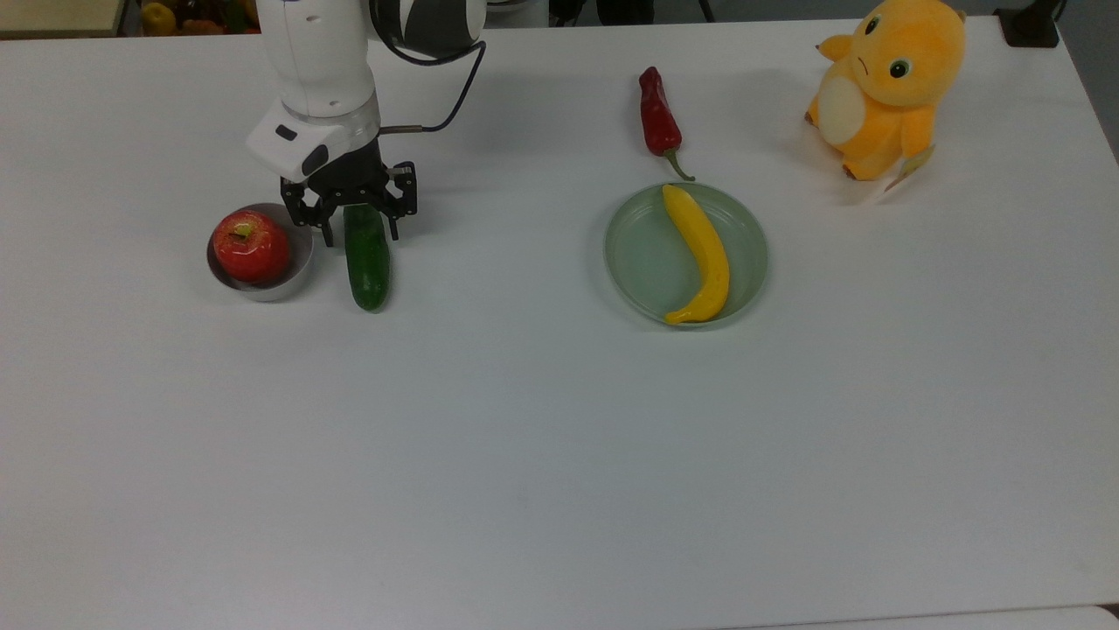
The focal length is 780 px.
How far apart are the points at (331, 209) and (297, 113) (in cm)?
15.3
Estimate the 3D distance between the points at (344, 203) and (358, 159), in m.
0.093
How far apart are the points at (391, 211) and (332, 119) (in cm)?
17.6
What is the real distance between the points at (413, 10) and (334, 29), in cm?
8.4
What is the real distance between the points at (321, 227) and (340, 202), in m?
0.052
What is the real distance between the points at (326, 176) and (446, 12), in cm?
20.8
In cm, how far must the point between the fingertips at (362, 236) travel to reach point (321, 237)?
4.7
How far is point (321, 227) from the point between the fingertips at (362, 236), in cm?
5.3
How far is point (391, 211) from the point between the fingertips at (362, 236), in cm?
6.7
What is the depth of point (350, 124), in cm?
72.9
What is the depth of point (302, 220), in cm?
86.1
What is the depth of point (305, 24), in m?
0.632
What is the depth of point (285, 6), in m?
0.623
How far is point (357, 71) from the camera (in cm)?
69.2
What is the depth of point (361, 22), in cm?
67.4
